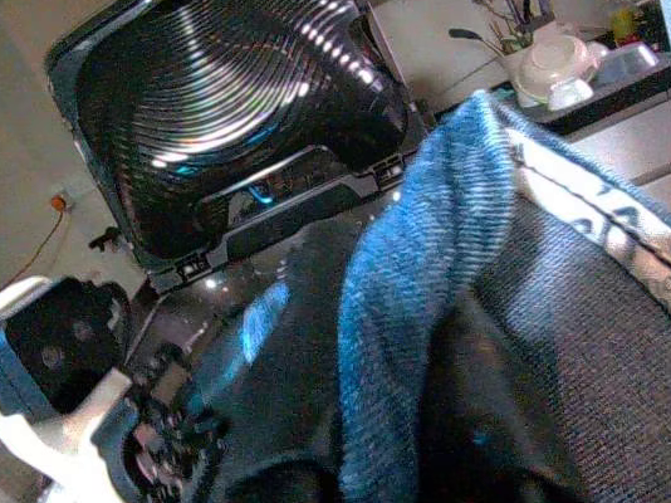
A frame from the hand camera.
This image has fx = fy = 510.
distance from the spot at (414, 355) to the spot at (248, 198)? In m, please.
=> ~0.767 m
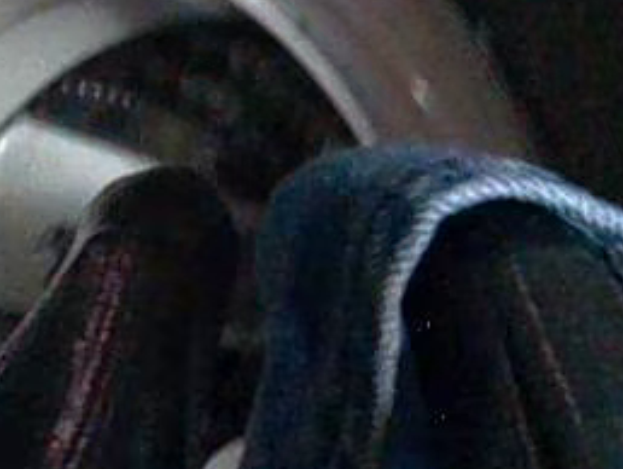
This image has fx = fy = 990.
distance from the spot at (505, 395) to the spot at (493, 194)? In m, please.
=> ~0.016 m
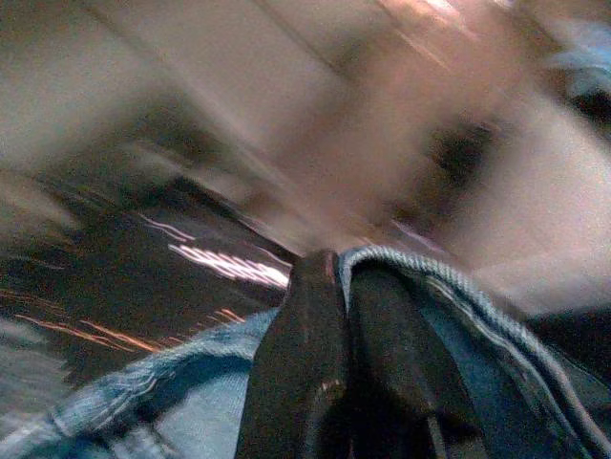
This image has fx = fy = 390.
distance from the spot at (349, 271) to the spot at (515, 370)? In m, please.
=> ~0.038 m
